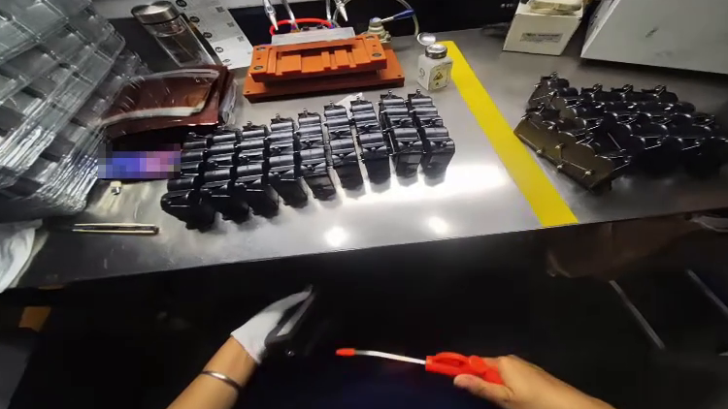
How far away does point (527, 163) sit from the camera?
1.538ft

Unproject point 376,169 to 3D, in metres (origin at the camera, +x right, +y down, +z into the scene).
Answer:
(0.020, -0.071, 0.457)

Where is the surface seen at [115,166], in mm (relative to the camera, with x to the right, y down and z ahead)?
(-418, -87, 521)

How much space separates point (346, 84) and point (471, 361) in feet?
2.03

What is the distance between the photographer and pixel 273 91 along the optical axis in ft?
1.96

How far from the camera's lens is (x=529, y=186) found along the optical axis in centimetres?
44.8

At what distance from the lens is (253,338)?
1.557ft

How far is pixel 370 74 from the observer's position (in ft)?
1.92

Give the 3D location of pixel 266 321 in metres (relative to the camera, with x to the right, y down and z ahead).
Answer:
(-0.141, 0.224, 0.489)

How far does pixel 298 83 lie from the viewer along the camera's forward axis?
23.20 inches

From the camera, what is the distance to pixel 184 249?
17.67 inches

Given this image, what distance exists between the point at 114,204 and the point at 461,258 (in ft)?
4.08

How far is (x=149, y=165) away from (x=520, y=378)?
653mm

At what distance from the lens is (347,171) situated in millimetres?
446

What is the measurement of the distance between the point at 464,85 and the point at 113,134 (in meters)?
0.68

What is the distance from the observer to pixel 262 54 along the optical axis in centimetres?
56.9
